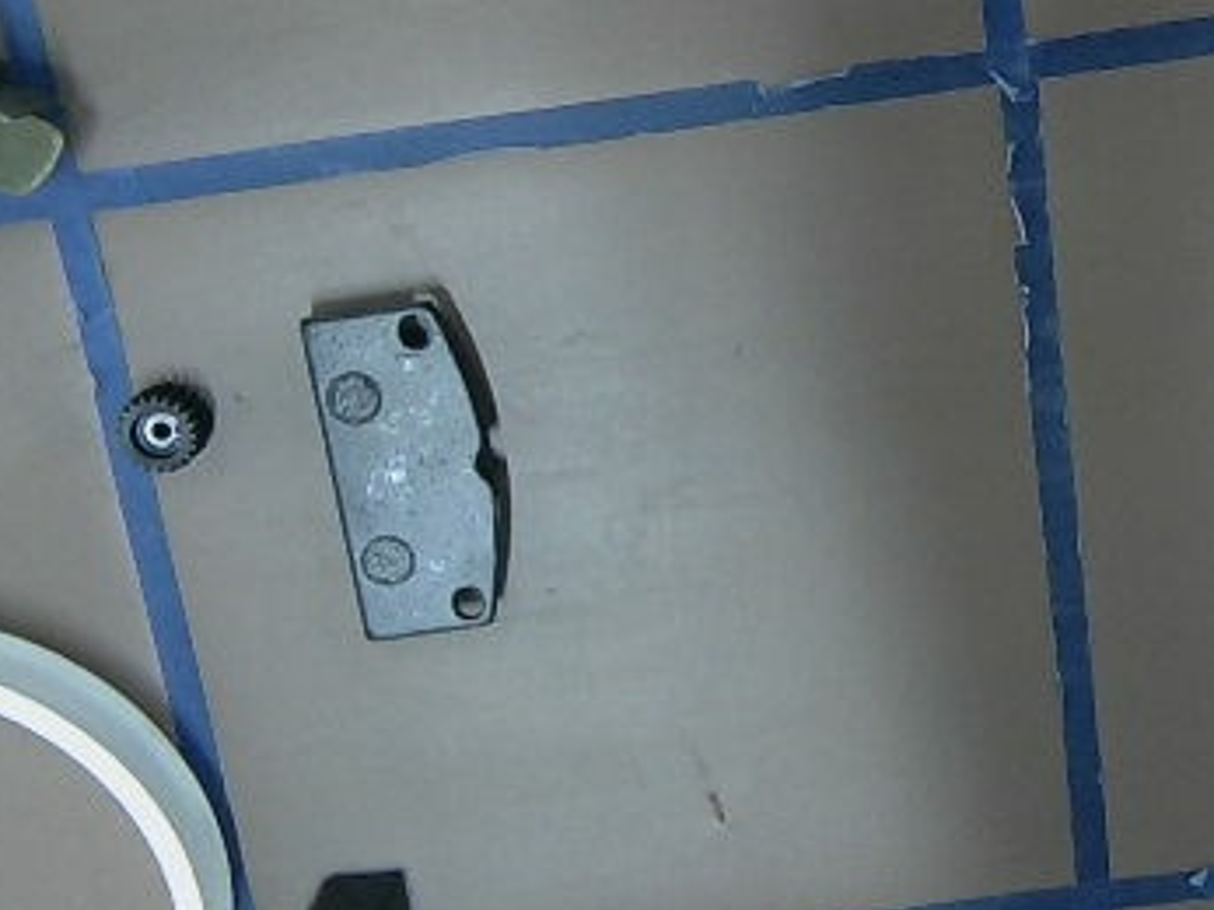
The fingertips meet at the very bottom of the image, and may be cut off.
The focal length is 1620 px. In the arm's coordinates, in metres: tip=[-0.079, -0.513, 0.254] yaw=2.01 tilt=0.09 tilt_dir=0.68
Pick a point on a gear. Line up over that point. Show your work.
Gear: at (173, 414)
Going straight down, the gripper lands at: (802, 337)
Offset right in the picture ≈ -0.159 m
Offset up in the picture ≈ -0.015 m
Picture right, in the arm's axes = (cos(yaw), sin(yaw)) = (cos(2.01), sin(2.01)) = (-0.425, 0.905)
Picture up, in the arm's axes = (-sin(yaw), cos(yaw)) = (-0.905, -0.425)
Move = offset right × picture right + offset up × picture up = -0.159 × (-0.425, 0.905) + (-0.015) × (-0.905, -0.425) = (0.081, -0.138) m
New position = tip + move = (-0.079, -0.513) + (0.081, -0.138) = (0.002, -0.651) m
Distance to move = √(0.081² + (-0.138)²) = 0.160 m
Lined up before moving (within 0.02 m)? 0.160 ≥ 0.02, so no
